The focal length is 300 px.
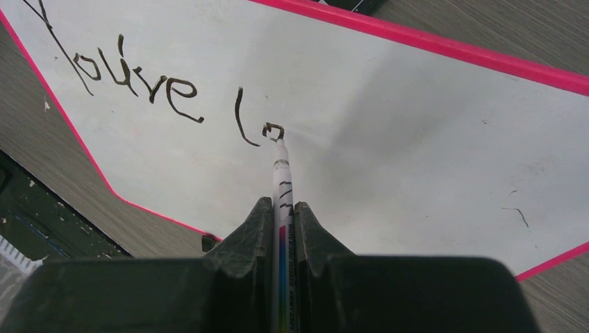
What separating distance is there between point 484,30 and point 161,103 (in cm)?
35.7

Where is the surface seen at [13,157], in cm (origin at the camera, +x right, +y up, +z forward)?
(-41.6, 2.0, 44.5)

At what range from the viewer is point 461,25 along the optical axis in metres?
0.344

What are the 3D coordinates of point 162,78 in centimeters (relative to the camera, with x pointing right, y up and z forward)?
(-8.9, 6.4, 20.7)

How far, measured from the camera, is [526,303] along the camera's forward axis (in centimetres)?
3.2

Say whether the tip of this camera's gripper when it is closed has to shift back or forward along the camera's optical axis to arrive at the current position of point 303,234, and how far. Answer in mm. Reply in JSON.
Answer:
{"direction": "back", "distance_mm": 52}

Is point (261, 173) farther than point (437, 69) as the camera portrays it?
Yes

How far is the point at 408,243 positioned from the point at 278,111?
0.153 m

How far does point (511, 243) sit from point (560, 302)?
0.806 feet

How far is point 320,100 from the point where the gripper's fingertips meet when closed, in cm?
6.7

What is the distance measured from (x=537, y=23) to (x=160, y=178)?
448 mm

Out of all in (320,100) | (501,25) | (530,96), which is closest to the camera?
(530,96)

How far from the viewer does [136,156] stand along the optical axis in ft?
0.979

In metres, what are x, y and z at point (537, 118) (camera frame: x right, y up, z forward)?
(0.117, 0.025, 0.142)

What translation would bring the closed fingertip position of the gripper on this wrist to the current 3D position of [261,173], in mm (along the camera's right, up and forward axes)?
(-21, 15, 97)

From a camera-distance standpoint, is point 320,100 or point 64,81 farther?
point 64,81

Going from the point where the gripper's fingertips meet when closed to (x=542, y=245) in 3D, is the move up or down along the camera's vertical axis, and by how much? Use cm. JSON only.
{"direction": "down", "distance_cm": 3.3}

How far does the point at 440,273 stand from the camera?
3.4 cm

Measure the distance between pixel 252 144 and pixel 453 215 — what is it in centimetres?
15.1

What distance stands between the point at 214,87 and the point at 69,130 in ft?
1.173

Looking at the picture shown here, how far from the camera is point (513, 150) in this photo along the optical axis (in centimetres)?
15.8

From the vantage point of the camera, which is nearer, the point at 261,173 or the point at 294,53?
the point at 294,53

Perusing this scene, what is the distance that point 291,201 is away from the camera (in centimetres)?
13.5

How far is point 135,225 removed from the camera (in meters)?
0.425

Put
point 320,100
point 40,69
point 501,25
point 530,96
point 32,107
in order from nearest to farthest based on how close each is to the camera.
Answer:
point 530,96 < point 320,100 < point 40,69 < point 501,25 < point 32,107

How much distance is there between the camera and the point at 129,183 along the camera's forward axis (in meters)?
0.349

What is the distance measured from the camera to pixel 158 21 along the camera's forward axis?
173 millimetres
